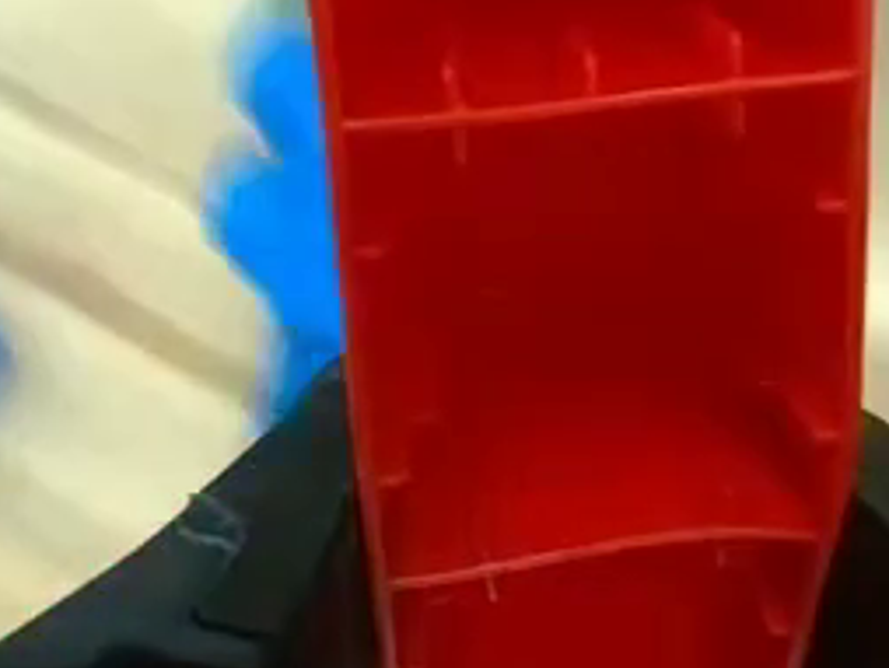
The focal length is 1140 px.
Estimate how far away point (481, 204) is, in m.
0.074
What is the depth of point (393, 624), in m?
0.080
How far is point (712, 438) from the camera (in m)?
0.080
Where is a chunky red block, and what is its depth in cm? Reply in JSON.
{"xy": [579, 159], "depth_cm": 7.3}
